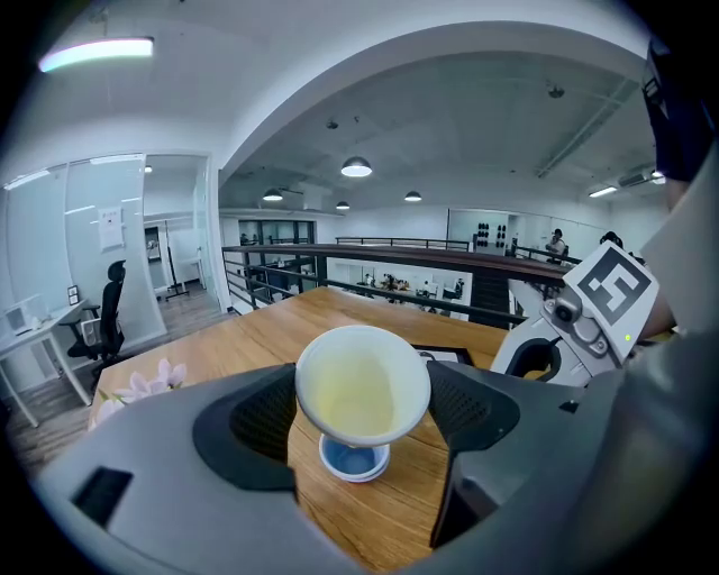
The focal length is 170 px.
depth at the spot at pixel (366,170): 253 centimeters.
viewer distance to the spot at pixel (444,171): 430 centimeters.
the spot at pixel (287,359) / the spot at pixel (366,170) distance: 303 centimeters.
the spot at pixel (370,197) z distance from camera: 572 centimeters.
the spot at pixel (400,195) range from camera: 541 centimeters.
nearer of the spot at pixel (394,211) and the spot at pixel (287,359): The spot at pixel (287,359).
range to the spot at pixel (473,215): 495 centimeters.
